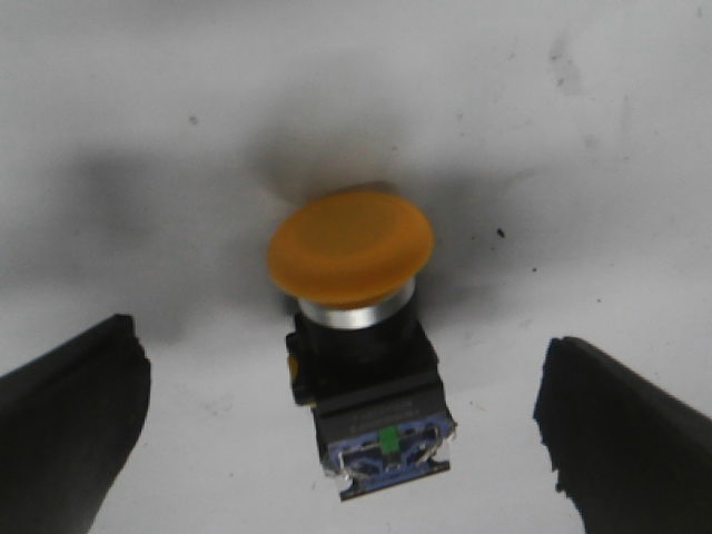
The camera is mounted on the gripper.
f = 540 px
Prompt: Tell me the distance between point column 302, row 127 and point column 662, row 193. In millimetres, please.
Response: They're about 104 millimetres apart.

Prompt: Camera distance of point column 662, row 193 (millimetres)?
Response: Roughly 155 millimetres.

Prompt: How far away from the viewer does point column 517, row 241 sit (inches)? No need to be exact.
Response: Looks like 6 inches.

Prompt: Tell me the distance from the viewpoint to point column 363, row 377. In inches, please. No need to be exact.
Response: Around 5 inches.

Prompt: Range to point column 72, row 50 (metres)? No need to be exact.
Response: It's 0.11 metres away.

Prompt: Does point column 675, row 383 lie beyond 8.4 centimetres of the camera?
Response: yes

